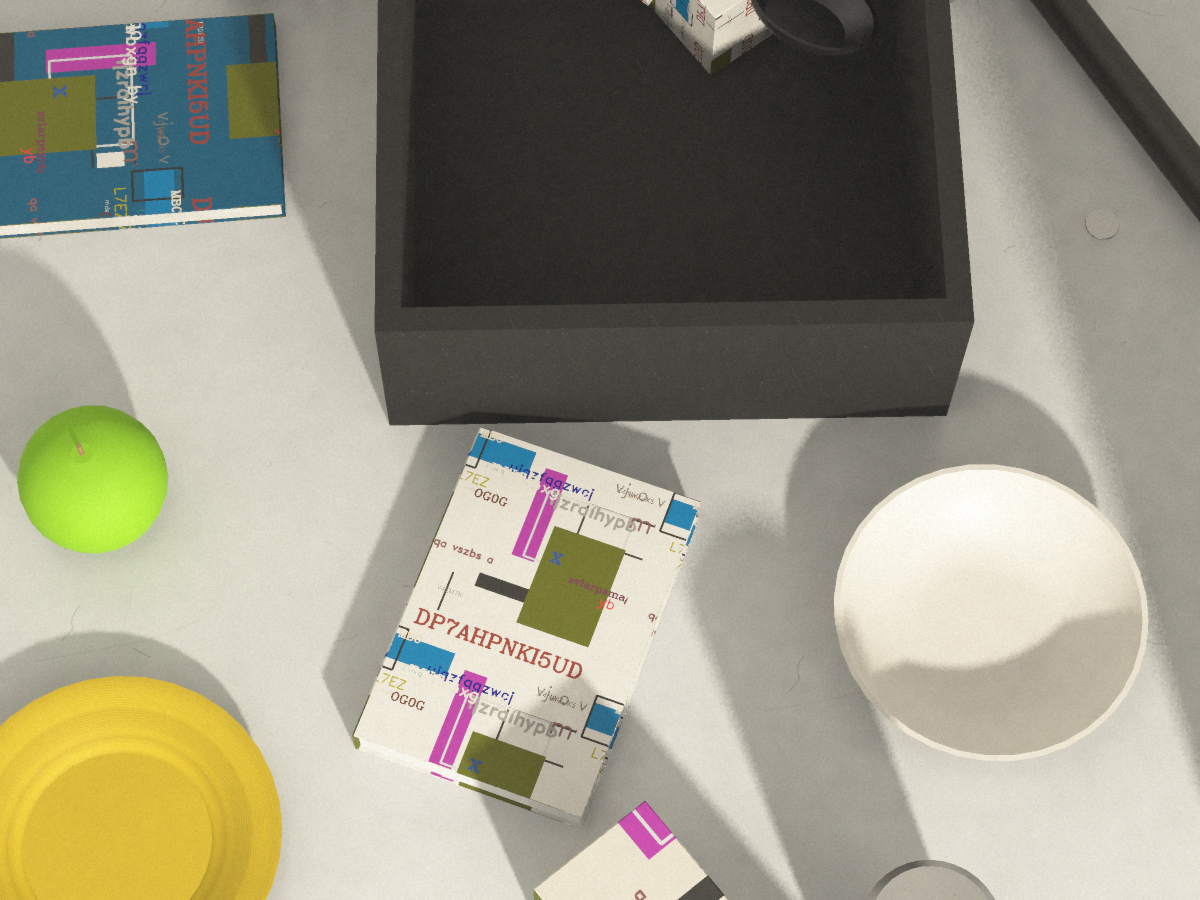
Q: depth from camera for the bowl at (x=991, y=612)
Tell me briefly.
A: Measured from the camera, the bowl at (x=991, y=612) is 1.50 metres away.
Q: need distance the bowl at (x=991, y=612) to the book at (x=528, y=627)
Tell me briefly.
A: The real-world distance between the bowl at (x=991, y=612) and the book at (x=528, y=627) is approximately 0.24 metres.
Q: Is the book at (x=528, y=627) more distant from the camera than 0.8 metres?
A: yep
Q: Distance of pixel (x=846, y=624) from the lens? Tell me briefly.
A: Relative to the camera, pixel (x=846, y=624) sits at a depth of 1.47 metres.
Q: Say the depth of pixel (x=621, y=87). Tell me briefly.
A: The z-distance from the camera to pixel (x=621, y=87) is 1.62 metres.
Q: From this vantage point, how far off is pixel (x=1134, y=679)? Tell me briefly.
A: From where the picture was taken, pixel (x=1134, y=679) is about 1.46 metres away.
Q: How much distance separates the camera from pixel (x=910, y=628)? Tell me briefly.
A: In camera coordinates, pixel (x=910, y=628) has a depth of 1.50 metres.
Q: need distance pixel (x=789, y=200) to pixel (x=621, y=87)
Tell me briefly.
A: The 3D distance between pixel (x=789, y=200) and pixel (x=621, y=87) comes to 0.12 metres.
